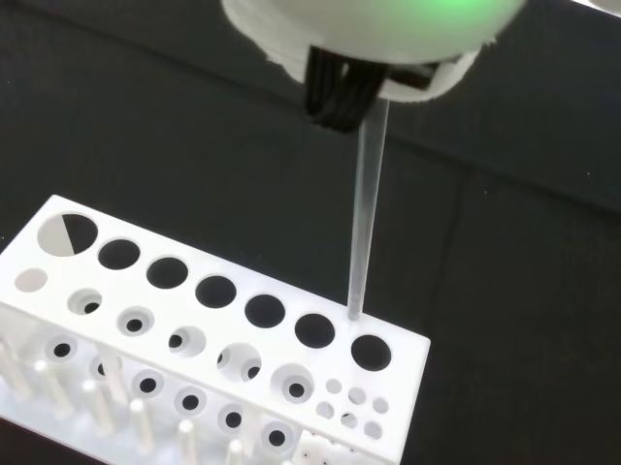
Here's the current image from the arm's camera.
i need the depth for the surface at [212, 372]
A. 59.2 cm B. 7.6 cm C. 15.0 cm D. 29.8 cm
D.
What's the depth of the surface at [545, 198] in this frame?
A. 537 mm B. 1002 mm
A.
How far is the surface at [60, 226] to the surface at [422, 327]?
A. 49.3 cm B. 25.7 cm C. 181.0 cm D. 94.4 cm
B.
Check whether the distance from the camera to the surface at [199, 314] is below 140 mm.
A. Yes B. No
B.
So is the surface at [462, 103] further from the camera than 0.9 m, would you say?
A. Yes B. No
B.
